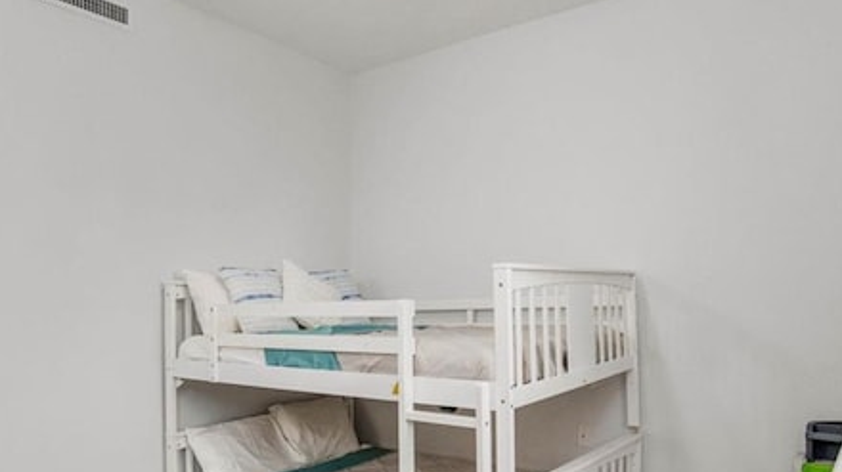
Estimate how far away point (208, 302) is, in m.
2.883
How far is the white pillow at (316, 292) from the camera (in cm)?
318.0
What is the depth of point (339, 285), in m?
3.504
